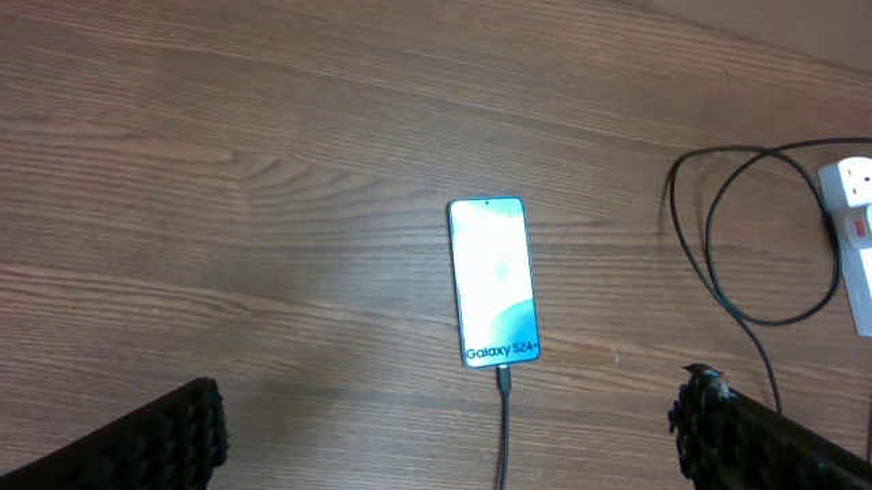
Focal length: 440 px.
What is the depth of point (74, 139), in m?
0.36
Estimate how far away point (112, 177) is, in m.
0.37
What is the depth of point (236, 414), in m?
0.37
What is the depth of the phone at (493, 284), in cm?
41.1
